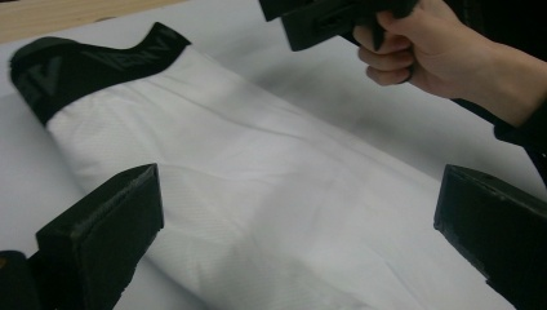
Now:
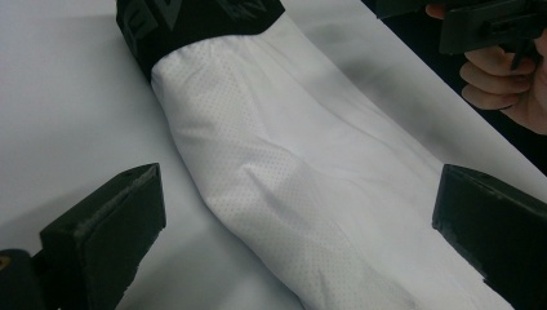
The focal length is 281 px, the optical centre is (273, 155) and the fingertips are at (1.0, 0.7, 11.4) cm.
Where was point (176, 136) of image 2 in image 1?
[76, 176]
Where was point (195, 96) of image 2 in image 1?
[80, 143]
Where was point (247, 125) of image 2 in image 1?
[137, 155]
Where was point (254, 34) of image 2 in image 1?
[151, 74]
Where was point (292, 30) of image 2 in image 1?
[197, 59]
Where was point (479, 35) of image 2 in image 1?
[315, 31]
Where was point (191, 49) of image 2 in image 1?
[72, 107]
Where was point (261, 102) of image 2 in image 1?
[156, 132]
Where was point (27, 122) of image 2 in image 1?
out of view
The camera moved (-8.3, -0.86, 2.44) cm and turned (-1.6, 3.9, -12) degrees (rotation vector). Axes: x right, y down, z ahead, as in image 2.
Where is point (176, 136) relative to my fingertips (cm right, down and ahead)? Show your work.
Match in image 1: (76, 176)
Lens distortion: small
With the camera's turn undone = (76, 176) rotated by (1.6, -3.9, 12) degrees = (47, 123)
Disparity in x = 47 − 176 = -129 px
Pixels from centre = 47 − 273 = -226 px
Depth = (focal length × move right − pixels from centre × move ahead) / disparity = (281 × (-8.3) − (-226) × 2.44) / (-129) = (-2332.3 − (-551.44)) / (-129) = -1780.86 / (-129) = 13.8 cm
Right of the camera = (x − centre x) × depth / focal length = (176 − 273) × 13.8 / 281 = -4.8 cm
Down from the camera = (y − centre y) × depth / focal length = (136 − 155) × 13.8 / 281 = -0.9 cm
From the fingertips = (right, down, depth) − fingertips = (-4.8, -0.9, 13.8) − (1.0, 0.7, 11.4) = (-5.8, -1.6, 2.4) cm
Would closing now pinch that exact spot? no
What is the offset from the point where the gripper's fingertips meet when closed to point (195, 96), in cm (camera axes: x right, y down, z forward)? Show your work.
Match in image 1: (80, 143)
Lens distortion: small
With the camera's turn undone = (80, 143) rotated by (1.6, -3.9, 12) degrees = (58, 90)
Disparity in x = 58 − 195 = -137 px
Pixels from centre = 58 − 273 = -215 px
Depth = (focal length × move right − pixels from centre × move ahead) / disparity = (281 × (-8.3) − (-215) × 2.44) / (-137) = (-2332.3 − (-524.6)) / (-137) = -1807.7 / (-137) = 13.2 cm
Right of the camera = (x − centre x) × depth / focal length = (195 − 273) × 13.2 / 281 = -3.7 cm
Down from the camera = (y − centre y) × depth / focal length = (96 − 155) × 13.2 / 281 = -2.8 cm
From the fingertips = (right, down, depth) − fingertips = (-3.7, -2.8, 13.2) − (1.0, 0.7, 11.4) = (-4.7, -3.5, 1.8) cm
Would closing now pinch that exact spot? no
